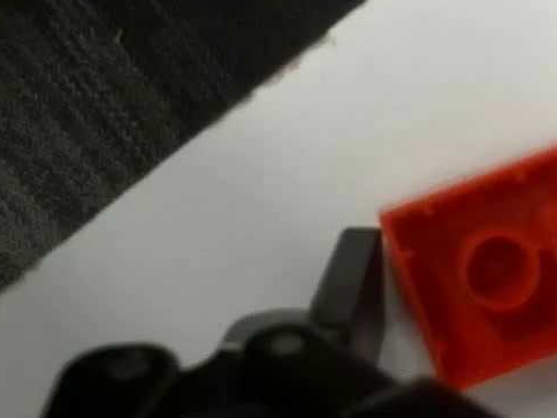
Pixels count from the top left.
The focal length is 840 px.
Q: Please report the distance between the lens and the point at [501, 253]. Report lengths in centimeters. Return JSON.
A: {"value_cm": 14.7}
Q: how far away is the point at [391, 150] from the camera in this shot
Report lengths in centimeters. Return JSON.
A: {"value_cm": 15.7}
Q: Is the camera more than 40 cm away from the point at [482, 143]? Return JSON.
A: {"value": false}
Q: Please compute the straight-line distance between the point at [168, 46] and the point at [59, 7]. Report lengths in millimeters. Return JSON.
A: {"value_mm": 123}
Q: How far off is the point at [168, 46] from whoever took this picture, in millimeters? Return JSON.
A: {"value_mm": 1006}
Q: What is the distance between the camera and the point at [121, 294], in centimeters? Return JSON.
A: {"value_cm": 16.3}
